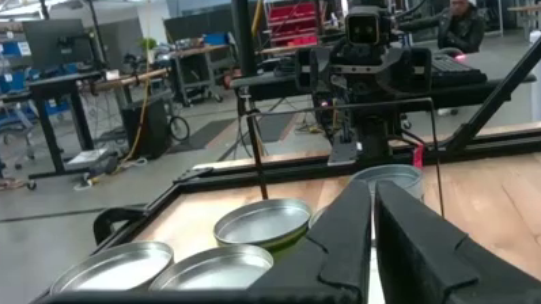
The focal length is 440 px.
Point 458,295 has a depth from the camera of 0.05 m.
Between point 196,117 and point 339,72, the one that comes first in depth is point 339,72.
Between point 112,155 and point 31,235, the one that lies farther from the camera is point 112,155.
The distance between the camera and point 246,63 comes out to 1.27 m.
The image puts point 405,231 at a depth of 0.07 m.
The distance separating point 339,72 and point 458,295 is roughly 0.55 m.
